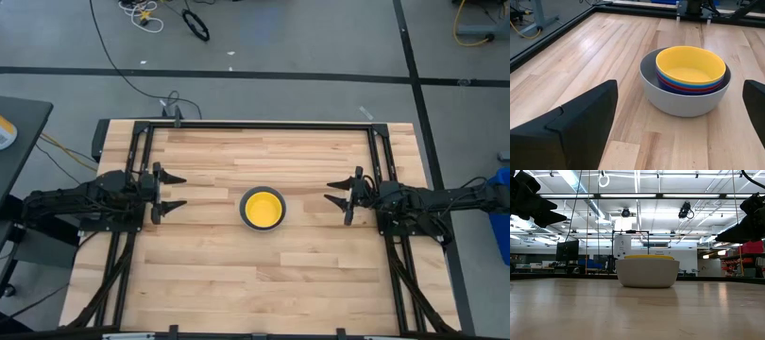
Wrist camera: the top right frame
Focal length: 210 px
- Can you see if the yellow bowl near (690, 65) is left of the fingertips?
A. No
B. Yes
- A
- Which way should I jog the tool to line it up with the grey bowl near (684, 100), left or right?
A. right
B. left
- A
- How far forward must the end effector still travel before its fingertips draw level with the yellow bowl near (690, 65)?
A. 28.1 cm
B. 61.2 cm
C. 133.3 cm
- A
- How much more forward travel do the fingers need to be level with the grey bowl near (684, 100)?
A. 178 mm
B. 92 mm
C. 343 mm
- A
